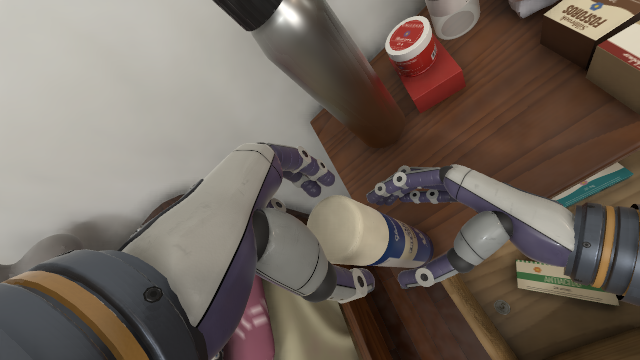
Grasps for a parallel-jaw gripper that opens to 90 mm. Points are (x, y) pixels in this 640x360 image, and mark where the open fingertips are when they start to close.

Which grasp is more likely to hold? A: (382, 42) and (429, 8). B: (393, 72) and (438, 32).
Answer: B

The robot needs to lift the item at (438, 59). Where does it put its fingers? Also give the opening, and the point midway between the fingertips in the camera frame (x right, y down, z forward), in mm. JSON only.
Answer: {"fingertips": [[391, 69], [440, 37]], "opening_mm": 79, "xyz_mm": [148, -196, 367]}

